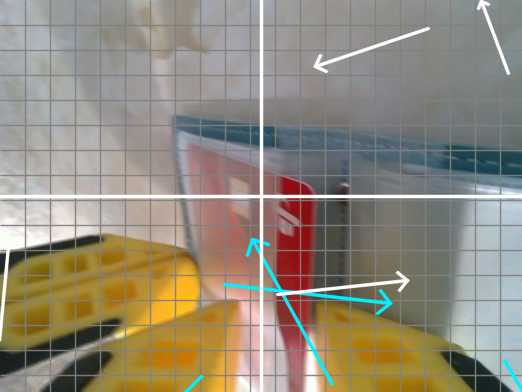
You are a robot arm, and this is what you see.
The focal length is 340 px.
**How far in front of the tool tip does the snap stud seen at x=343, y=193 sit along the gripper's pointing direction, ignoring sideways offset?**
0.3 inches

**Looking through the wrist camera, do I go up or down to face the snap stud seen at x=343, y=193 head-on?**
Up

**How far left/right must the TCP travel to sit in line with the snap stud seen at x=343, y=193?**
Right: 0.7 inches

